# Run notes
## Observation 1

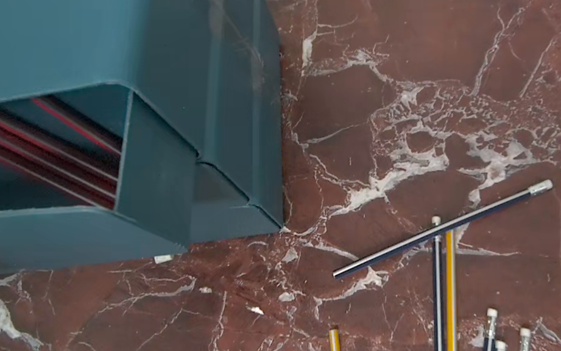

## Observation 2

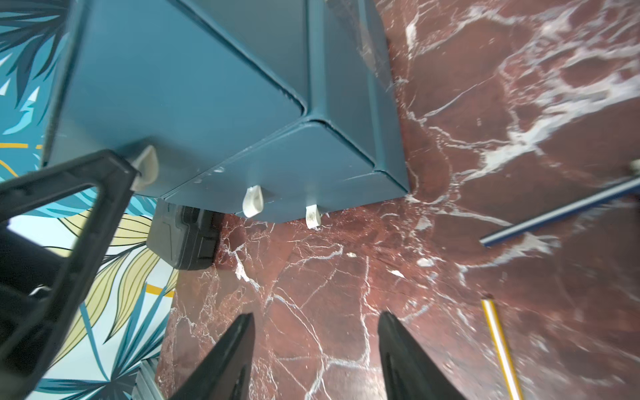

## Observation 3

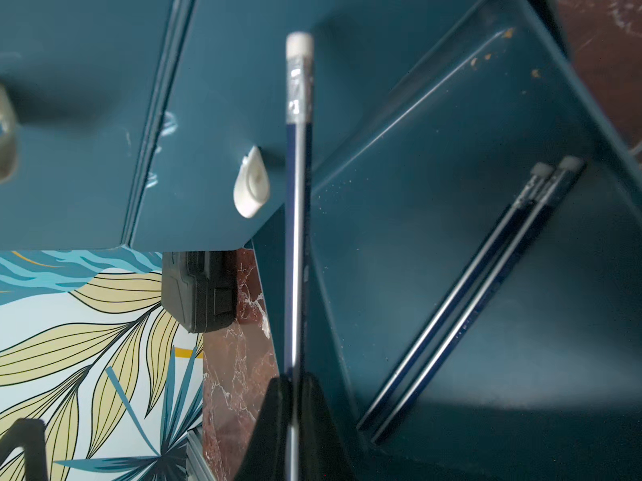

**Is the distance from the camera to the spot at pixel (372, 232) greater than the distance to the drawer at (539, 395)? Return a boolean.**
True

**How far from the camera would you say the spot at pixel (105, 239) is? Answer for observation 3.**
About 0.133 m

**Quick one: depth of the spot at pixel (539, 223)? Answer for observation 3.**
About 0.133 m

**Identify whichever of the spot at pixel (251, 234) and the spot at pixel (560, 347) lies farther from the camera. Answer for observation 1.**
The spot at pixel (251, 234)

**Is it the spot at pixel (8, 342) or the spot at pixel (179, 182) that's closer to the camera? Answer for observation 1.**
The spot at pixel (179, 182)

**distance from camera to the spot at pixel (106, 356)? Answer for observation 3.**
About 0.433 m

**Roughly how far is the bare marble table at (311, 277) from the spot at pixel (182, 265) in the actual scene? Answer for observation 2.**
About 0.236 m

